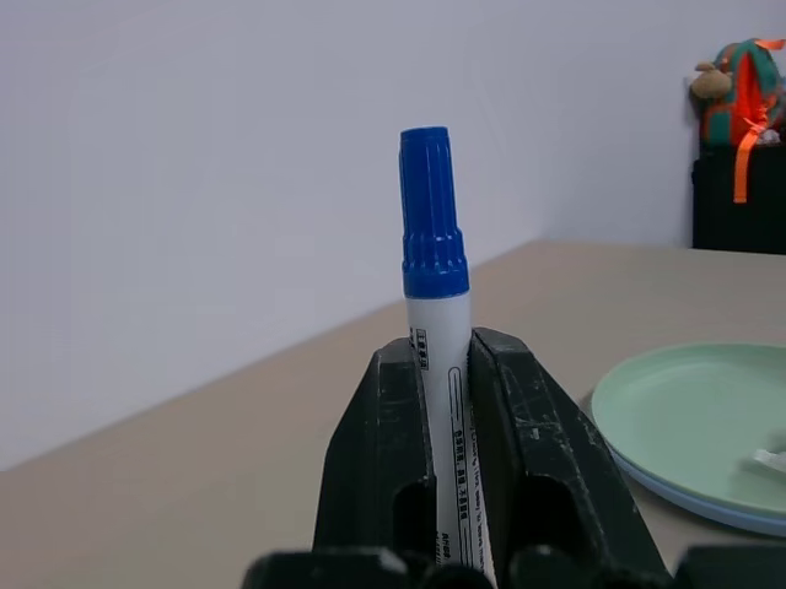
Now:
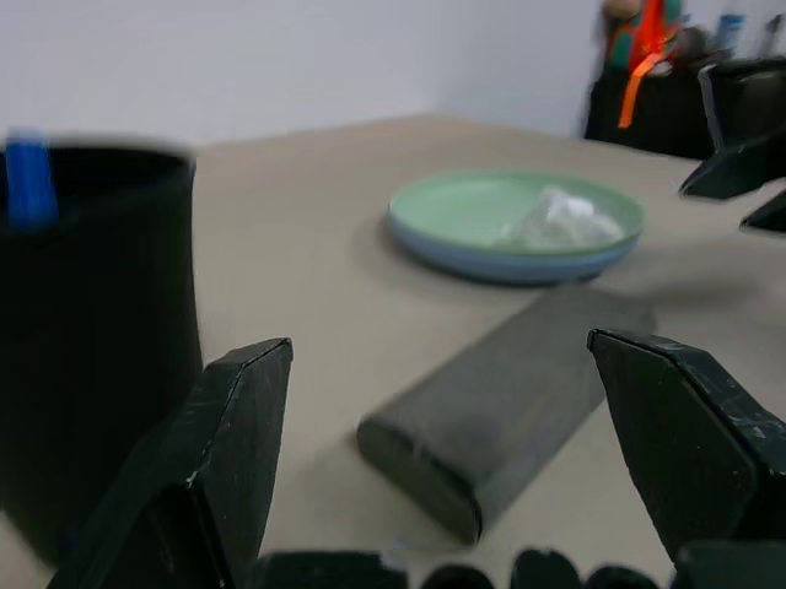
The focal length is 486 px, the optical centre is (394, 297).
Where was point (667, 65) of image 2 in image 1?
[773, 133]
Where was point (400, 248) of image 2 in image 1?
hidden
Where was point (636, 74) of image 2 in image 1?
[743, 147]
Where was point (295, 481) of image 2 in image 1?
out of view
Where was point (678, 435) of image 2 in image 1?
on the gripper
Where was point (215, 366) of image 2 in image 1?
on the gripper
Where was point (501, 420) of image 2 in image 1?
out of view
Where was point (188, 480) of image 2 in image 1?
on the gripper
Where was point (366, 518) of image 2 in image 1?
out of view
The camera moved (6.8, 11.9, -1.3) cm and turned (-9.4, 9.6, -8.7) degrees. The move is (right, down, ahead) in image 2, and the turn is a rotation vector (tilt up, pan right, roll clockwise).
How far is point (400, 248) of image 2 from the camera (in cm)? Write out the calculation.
In image 1: hidden, so can't triangulate
Depth ≈ 36.2 cm
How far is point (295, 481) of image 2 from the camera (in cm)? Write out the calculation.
In image 1: out of view, so can't triangulate
Depth ≈ 18.3 cm
